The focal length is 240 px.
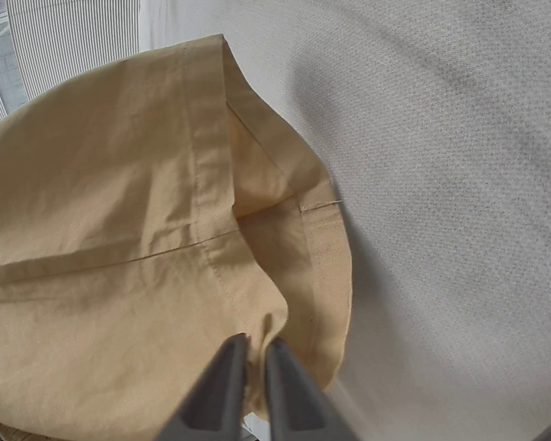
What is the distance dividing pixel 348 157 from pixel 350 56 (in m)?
0.051

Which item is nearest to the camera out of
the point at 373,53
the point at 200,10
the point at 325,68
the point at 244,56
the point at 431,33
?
the point at 431,33

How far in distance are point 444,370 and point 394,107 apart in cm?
13.1

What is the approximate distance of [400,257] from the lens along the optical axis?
0.369ft

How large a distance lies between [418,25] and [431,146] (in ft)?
0.157

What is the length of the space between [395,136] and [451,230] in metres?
0.046

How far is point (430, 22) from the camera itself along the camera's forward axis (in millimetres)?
64

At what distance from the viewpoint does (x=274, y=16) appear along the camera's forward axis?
0.414ft

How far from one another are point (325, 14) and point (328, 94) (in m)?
0.043

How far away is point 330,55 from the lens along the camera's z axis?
4.23 inches

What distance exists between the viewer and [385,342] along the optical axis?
5.21 inches

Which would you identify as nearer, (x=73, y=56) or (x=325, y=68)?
(x=325, y=68)

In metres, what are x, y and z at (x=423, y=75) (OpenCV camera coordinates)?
(0.059, -0.055, 0.076)

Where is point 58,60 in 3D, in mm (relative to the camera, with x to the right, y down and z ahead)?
(-1005, -753, 707)

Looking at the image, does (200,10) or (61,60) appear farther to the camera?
(61,60)

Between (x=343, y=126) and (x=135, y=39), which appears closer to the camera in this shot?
(x=343, y=126)

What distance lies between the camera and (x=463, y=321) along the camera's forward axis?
0.290 ft

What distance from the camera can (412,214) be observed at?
0.101 meters

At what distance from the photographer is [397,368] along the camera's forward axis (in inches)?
5.00

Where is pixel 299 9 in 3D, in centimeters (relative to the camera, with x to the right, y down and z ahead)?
(1.7, -12.1, 10.9)

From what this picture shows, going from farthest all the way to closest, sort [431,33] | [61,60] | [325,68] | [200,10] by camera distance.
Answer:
[61,60], [200,10], [325,68], [431,33]

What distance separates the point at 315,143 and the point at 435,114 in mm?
72

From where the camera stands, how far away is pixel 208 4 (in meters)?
0.186
